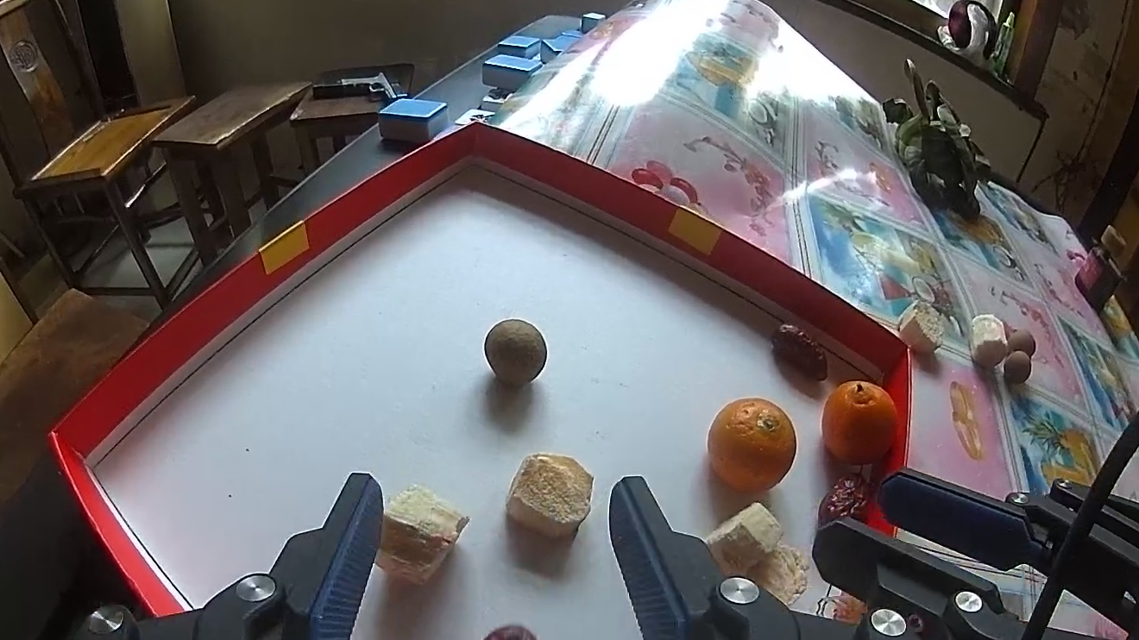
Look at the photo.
To keep the part of the tray at pixel (285, 374) in view, which half of the photo should you cover, the left or right?
right
Suppose the robot wants the tray at pixel (285, 374) dead centre in its view. Should it rotate the camera left or right?
left
